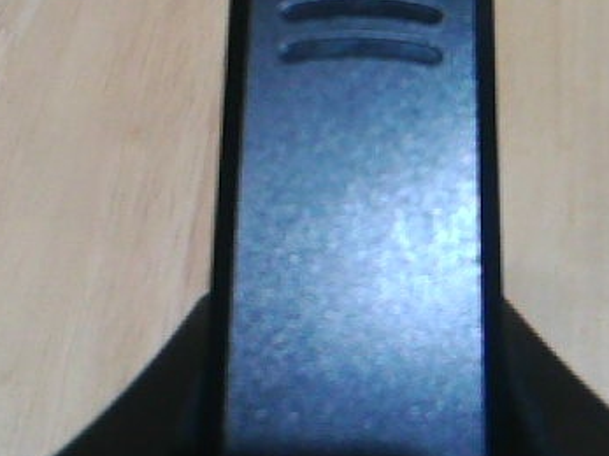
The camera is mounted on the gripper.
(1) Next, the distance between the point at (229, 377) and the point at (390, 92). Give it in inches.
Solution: 1.4
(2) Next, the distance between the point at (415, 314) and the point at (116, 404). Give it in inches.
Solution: 1.2
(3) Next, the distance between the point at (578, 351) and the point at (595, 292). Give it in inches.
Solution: 0.6
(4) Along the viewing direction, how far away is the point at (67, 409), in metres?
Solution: 0.199
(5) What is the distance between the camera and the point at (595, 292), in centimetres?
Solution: 20.4
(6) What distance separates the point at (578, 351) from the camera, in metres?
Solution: 0.199
